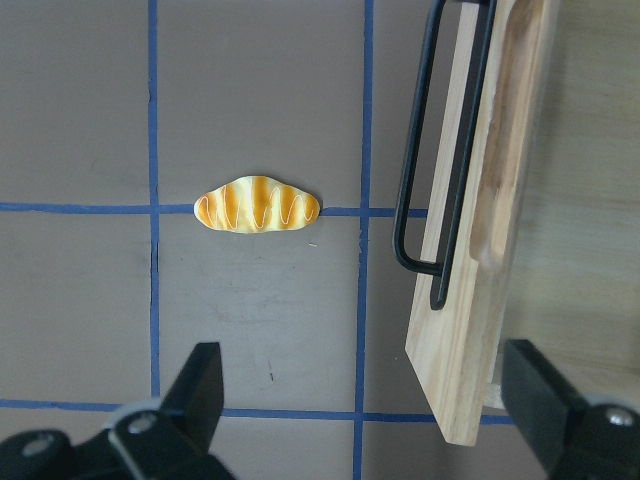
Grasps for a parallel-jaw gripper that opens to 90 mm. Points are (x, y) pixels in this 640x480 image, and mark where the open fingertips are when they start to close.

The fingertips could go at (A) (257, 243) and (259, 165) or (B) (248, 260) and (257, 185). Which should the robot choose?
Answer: A

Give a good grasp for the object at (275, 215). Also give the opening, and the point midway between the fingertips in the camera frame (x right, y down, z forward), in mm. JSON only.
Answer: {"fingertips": [[257, 167], [261, 241]], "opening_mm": 79, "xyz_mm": [-73, -36, 498]}

